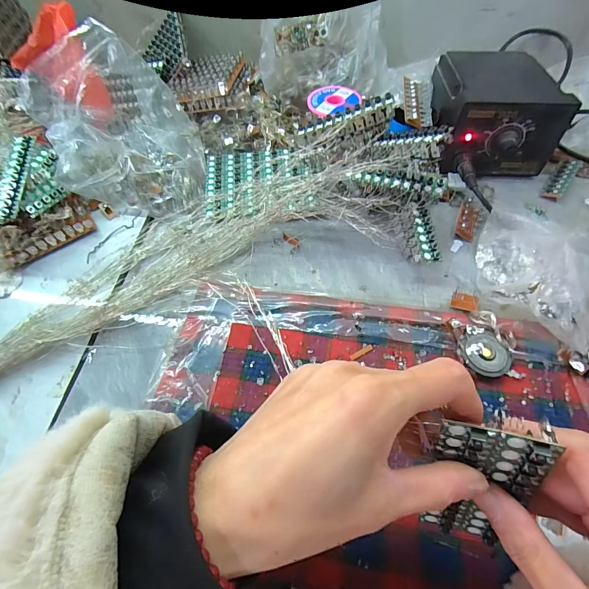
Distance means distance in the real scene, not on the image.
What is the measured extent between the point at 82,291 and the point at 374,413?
30.5cm

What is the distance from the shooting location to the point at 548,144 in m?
0.350

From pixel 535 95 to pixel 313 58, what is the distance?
0.848ft

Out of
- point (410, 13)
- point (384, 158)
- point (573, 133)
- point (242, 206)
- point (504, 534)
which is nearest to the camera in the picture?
point (504, 534)

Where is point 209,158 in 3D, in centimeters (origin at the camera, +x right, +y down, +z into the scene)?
(-10.0, -16.0, 38.8)

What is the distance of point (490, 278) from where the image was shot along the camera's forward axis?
12.26 inches

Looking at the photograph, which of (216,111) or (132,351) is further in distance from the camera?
(216,111)

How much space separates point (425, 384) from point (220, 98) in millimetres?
449

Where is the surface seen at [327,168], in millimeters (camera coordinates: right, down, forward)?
(33, -125, 327)

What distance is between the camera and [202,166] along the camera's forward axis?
1.246ft

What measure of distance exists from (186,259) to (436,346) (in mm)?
245

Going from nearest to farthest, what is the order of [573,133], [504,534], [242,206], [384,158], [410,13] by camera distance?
[504,534] → [384,158] → [242,206] → [573,133] → [410,13]

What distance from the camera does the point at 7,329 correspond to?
0.966 ft

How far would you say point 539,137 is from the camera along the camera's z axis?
34.7cm

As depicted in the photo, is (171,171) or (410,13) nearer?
(171,171)

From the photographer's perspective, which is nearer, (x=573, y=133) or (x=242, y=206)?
(x=242, y=206)

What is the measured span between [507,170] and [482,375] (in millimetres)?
256

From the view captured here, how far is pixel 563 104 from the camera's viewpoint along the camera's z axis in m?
0.320

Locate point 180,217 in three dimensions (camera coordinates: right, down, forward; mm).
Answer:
(-122, -82, 352)

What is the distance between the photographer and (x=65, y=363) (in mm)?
282

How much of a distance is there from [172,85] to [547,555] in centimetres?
56.0

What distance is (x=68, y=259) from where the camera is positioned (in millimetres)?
339

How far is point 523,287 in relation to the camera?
0.301m
